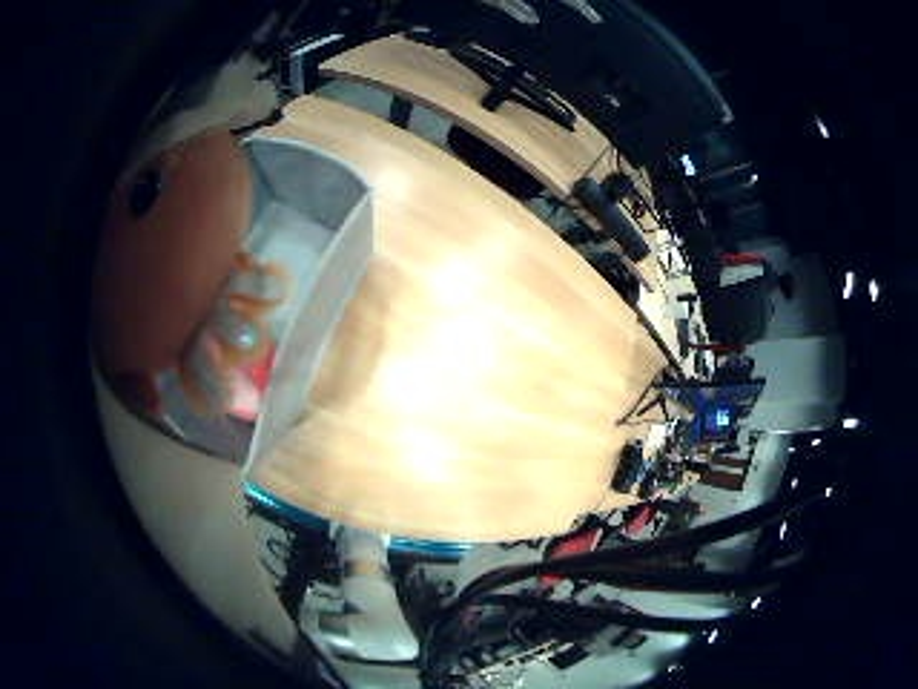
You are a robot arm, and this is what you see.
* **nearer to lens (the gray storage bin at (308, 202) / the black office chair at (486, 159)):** The gray storage bin.
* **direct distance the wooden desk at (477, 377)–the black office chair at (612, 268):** 141cm.
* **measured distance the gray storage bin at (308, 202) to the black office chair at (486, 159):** 68cm.
